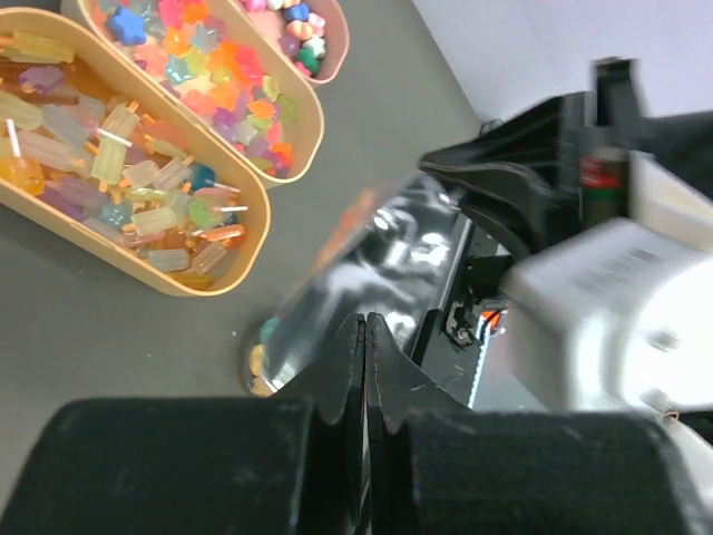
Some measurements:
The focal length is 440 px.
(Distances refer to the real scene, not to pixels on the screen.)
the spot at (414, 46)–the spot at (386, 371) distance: 59cm.
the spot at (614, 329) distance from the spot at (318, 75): 39cm.
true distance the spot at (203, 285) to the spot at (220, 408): 29cm.
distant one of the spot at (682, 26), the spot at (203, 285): The spot at (682, 26).
